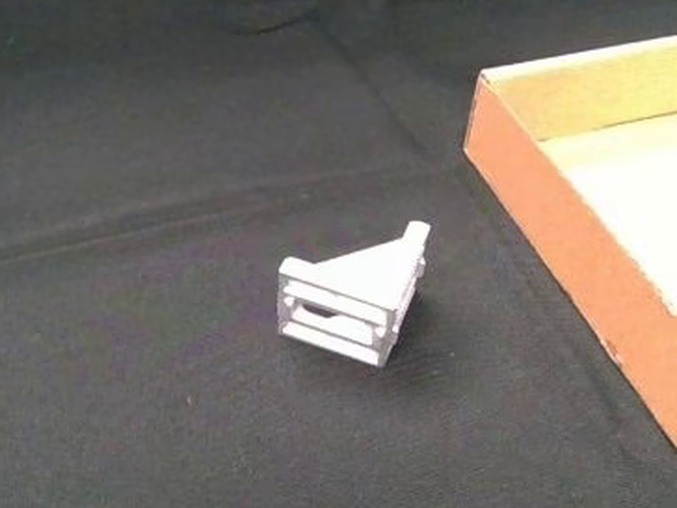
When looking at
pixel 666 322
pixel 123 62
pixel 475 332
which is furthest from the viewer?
pixel 123 62

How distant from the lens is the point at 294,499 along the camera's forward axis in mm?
217

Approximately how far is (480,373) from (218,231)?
11.6 centimetres

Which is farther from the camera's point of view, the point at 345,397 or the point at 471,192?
the point at 471,192

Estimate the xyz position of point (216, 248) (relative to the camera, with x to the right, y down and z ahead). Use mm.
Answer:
(-48, -2, 287)

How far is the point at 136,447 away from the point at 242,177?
0.440ft

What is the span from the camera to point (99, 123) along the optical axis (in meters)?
0.336

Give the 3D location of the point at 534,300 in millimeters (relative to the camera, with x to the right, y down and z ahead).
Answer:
(72, 18, 279)

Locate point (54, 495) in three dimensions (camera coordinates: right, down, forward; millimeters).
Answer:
(-86, 74, 211)

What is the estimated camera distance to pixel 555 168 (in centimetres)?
27.2

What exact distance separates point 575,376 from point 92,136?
227 millimetres

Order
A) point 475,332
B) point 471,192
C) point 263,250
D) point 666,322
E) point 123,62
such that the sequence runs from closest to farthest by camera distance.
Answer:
point 666,322, point 475,332, point 263,250, point 471,192, point 123,62

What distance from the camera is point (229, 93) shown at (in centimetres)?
35.9

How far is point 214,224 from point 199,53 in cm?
12.7

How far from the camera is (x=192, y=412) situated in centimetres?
23.5

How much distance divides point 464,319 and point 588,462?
6.4cm

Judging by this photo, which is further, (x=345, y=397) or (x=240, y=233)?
(x=240, y=233)

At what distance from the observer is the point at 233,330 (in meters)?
0.260

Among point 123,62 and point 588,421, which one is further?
point 123,62

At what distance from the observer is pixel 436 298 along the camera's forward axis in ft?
0.908

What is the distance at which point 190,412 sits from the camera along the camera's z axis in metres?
0.235

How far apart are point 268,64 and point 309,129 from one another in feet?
0.185

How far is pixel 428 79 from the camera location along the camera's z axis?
376mm
